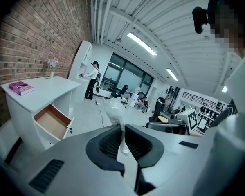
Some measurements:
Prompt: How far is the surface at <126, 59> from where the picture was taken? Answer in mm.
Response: Roughly 3414 mm from the viewpoint.

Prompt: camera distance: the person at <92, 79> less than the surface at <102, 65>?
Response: yes

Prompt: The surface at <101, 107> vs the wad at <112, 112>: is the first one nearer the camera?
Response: no

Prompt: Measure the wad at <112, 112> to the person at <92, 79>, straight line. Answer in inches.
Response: My estimate is 99.4 in.

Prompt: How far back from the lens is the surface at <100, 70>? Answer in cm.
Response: 296.8 cm.

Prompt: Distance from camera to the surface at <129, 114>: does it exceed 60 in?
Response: yes

